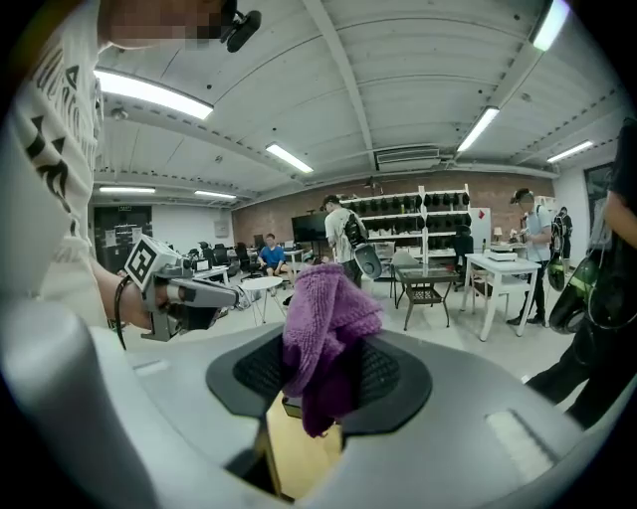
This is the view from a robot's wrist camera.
<question>7 feet — is the surface at (307,237) closer than that to the camera? Answer yes or no.</question>
<answer>no</answer>
<question>I'd like the distance from the camera to the surface at (285,151). In feet, please.</question>
<answer>6.9 feet</answer>
<question>Work out how far the surface at (333,184) is from the camera's viewpoint. In feet, please.</question>
<answer>13.2 feet</answer>
<question>what is distance of the surface at (306,201) to the camera
In feet, please.</question>
<answer>14.5 feet</answer>
<question>How far do you reckon the surface at (323,141) is from the surface at (307,237) (feet)?</question>
<answer>7.8 feet</answer>
<question>depth check: the surface at (323,141) beyond the surface at (275,192)? Answer yes or no.</question>
<answer>no</answer>
<question>Tell me the distance from the viewpoint to the surface at (417,266). In feet, please.</question>
<answer>6.0 feet</answer>
